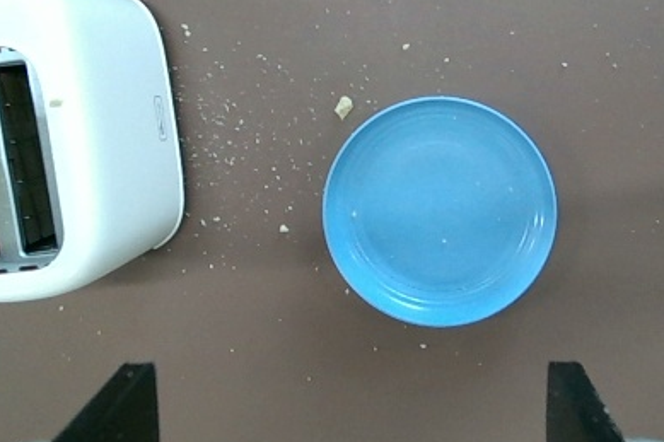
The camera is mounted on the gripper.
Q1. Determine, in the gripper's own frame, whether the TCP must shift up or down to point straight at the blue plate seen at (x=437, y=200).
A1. down

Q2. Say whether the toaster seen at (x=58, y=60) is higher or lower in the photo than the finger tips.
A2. higher

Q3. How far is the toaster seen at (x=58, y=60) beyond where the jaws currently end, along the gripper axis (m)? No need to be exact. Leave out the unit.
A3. 0.27

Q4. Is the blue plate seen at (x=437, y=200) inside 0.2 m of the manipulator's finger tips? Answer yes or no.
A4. no

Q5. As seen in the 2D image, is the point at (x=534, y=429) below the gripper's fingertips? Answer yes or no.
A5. yes

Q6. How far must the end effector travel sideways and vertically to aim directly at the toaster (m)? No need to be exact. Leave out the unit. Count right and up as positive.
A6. -0.21, 0.08

